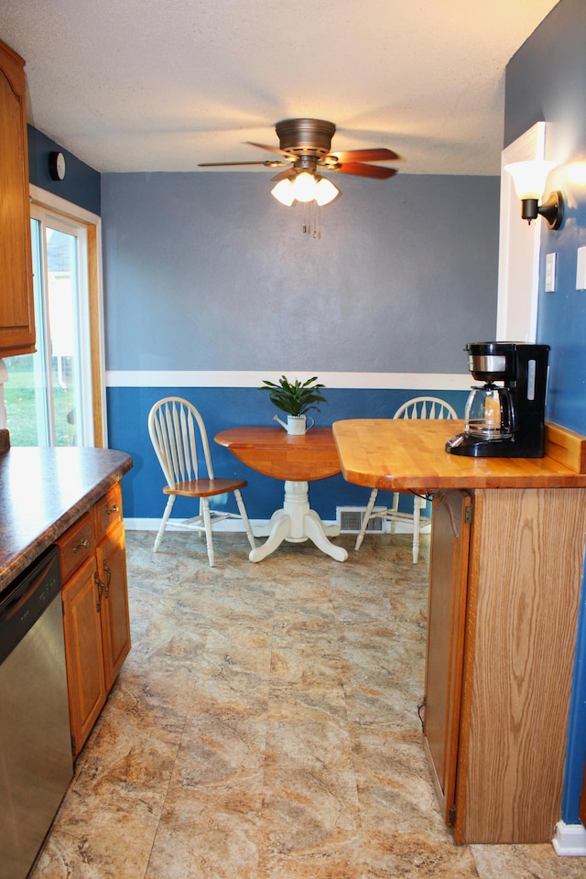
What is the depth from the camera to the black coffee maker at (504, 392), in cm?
198.2
